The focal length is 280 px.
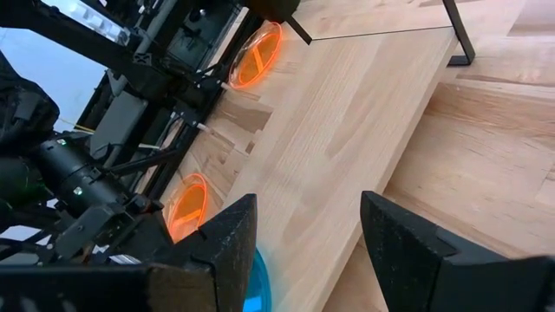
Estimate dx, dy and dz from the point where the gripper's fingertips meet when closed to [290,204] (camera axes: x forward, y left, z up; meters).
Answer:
(0.182, 0.004, -0.031)

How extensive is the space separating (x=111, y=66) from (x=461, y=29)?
1.836 feet

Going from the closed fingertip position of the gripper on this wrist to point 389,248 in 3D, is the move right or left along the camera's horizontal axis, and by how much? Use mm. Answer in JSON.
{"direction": "right", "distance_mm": 20}

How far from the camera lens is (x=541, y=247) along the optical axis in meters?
0.184

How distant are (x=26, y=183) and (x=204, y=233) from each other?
1.014 feet

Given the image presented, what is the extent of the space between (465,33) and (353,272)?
0.239 meters

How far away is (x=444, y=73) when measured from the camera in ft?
0.932

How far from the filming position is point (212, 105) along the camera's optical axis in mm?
661

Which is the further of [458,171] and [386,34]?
[386,34]

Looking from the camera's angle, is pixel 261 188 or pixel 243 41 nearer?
pixel 261 188

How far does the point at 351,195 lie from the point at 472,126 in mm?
122

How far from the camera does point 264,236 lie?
298mm

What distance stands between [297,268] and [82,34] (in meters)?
0.525

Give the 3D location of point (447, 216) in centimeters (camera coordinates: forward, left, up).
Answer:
(23.0, -13.5, -4.9)

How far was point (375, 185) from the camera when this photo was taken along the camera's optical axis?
9.16 inches

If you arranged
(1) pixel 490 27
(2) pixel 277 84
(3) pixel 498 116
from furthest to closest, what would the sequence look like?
(2) pixel 277 84 > (1) pixel 490 27 > (3) pixel 498 116

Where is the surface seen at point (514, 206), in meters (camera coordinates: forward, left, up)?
(0.202, -0.168, -0.037)

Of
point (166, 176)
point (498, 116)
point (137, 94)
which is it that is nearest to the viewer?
point (498, 116)

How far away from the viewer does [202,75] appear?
679mm

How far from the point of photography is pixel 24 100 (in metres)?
0.302

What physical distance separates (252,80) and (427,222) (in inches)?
21.18

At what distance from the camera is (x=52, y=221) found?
55.9 cm

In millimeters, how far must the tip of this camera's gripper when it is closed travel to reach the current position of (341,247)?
138

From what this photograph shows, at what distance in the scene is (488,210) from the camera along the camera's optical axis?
0.212 metres

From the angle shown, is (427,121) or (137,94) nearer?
(427,121)

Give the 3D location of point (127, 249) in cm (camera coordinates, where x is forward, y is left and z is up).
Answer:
(26.0, 14.6, -8.7)

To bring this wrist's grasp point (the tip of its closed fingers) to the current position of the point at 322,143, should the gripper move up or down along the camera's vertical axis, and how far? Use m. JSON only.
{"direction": "up", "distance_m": 0.032}
